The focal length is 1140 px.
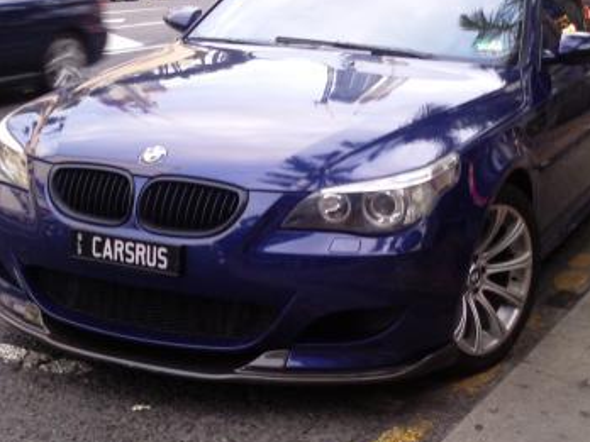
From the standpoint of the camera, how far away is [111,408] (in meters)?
4.09

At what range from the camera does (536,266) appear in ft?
15.3

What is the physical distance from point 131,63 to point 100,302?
5.18 feet

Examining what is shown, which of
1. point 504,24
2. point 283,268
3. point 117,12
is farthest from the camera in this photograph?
point 117,12

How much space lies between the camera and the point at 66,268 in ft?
13.3

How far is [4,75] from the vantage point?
10.5 m

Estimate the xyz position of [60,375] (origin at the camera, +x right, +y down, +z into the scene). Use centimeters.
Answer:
(-89, 58, 436)

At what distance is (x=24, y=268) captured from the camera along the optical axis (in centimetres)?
420

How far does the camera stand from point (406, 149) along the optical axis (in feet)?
13.1

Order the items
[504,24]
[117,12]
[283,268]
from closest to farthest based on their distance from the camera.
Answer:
[283,268] < [504,24] < [117,12]

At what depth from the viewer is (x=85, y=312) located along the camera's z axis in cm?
410

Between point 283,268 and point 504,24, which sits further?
point 504,24

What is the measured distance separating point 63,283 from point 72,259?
0.18 meters

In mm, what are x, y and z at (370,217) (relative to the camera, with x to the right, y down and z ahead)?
(252, -11, 3808)

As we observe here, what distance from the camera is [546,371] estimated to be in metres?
4.47

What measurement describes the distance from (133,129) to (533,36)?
6.38 ft

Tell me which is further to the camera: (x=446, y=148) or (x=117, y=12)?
(x=117, y=12)

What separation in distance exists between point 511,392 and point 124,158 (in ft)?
5.47

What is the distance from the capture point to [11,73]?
418 inches

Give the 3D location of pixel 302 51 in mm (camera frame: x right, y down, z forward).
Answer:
(35, -752, 5100)

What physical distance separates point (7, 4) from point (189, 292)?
7298mm

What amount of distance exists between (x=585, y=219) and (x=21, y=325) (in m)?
3.32

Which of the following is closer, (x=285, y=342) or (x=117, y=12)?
(x=285, y=342)
